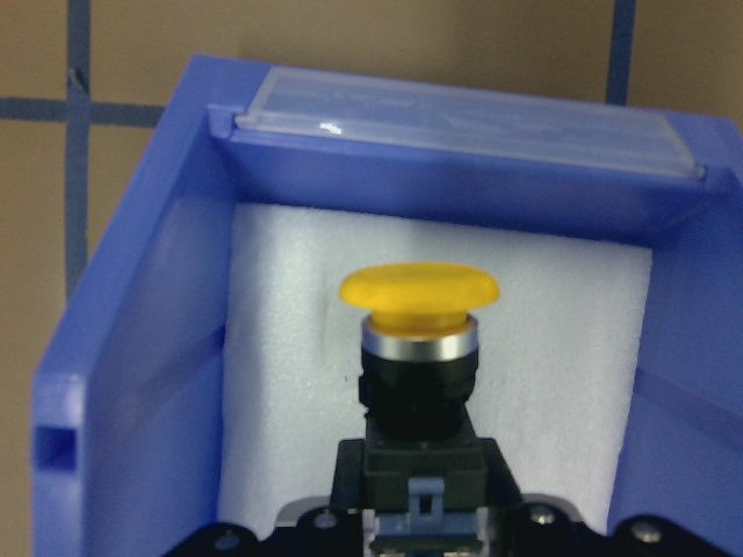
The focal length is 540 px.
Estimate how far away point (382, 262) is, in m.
0.218
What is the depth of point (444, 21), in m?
0.240
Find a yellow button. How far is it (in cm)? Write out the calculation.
Position in the image: (413, 298)
Opposite edges: (343, 298), (496, 298)
Span in pixels = 496 - 343 = 153 px
Physical span ≈ 3.7 cm
Depth = focal length · physical span / span in pixels = 540 · 3.7 / 153 = 13.1 cm
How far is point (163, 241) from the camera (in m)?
0.147
